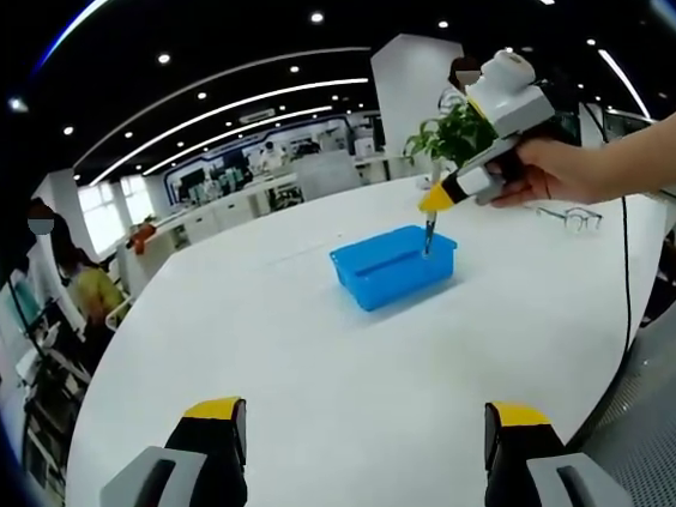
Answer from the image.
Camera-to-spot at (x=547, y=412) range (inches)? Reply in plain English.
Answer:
Somewhere near 5.1 inches.
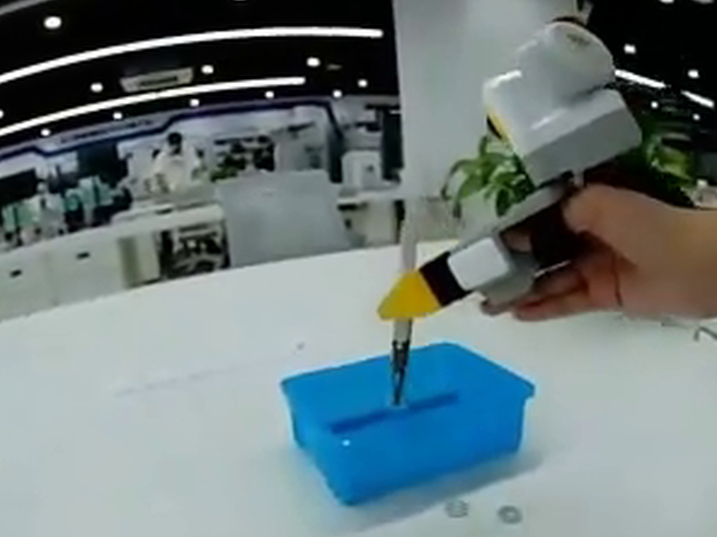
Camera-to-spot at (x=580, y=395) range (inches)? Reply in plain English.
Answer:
Somewhere near 17.9 inches.
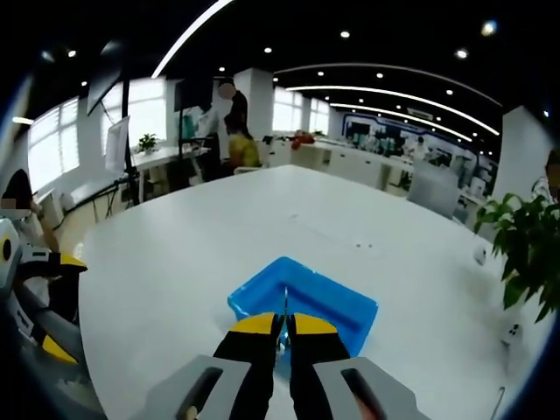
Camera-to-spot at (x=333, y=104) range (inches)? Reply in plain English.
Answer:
Somewhere near 202.0 inches.
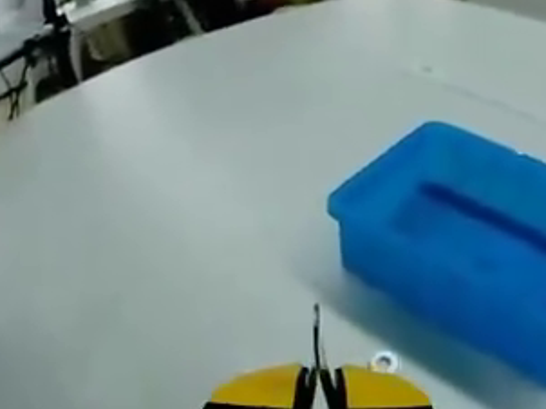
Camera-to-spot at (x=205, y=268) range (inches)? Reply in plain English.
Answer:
Somewhere near 9.9 inches.
